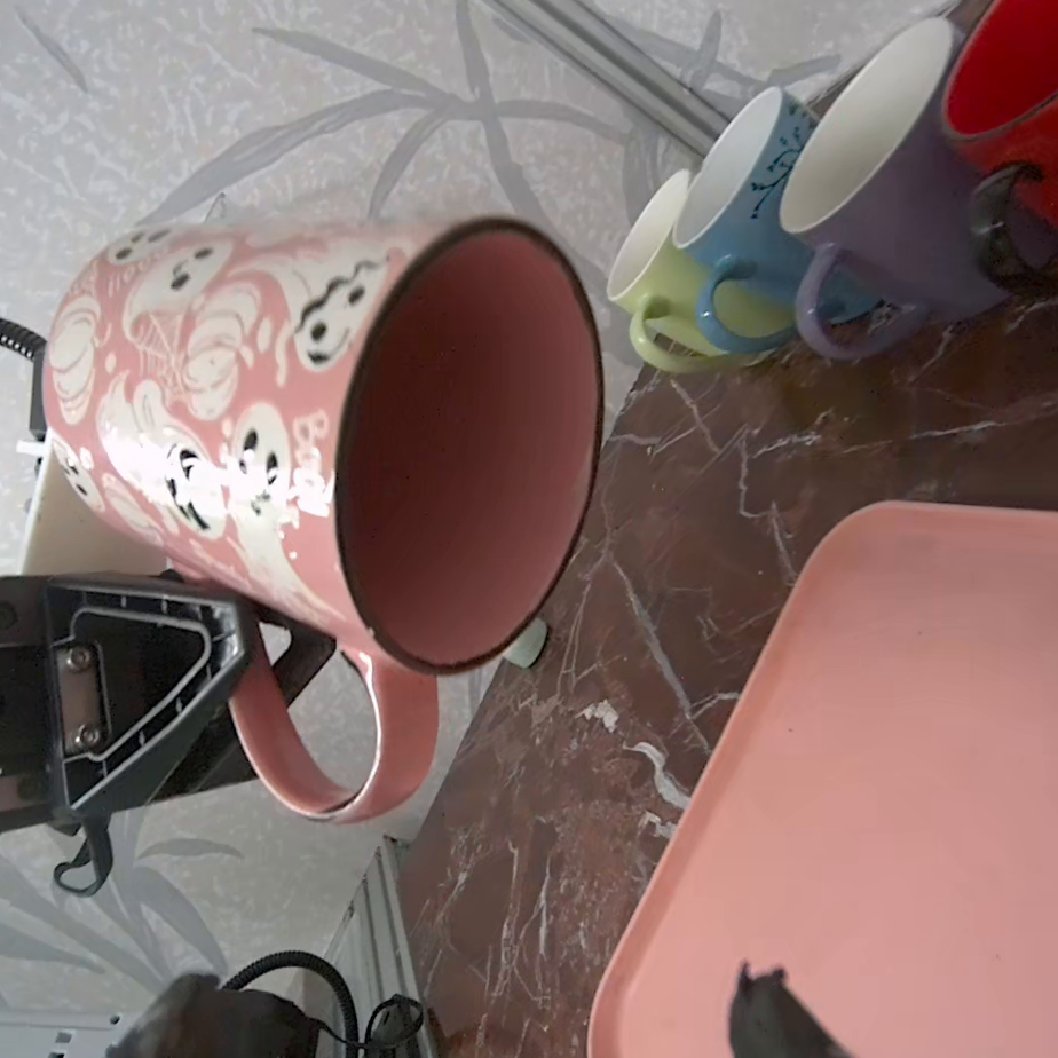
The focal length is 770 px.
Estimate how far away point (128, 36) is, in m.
0.652
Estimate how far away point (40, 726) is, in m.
0.228
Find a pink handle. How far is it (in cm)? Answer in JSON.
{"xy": [404, 693], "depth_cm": 16.7}
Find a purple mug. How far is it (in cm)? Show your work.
Pixel: (877, 197)
Endpoints: (860, 72), (906, 335)
Span in the image = √((906 - 860)² + (335 - 72)²) = 267 px
True span ≈ 11.4 cm
Depth = focal length · true span / span in the image = 770 · 11.4 / 267 = 32.9 cm
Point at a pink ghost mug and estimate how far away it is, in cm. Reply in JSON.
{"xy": [321, 402], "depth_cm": 13.1}
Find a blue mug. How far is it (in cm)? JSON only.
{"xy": [733, 235], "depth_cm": 39.2}
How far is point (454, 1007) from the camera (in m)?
0.507
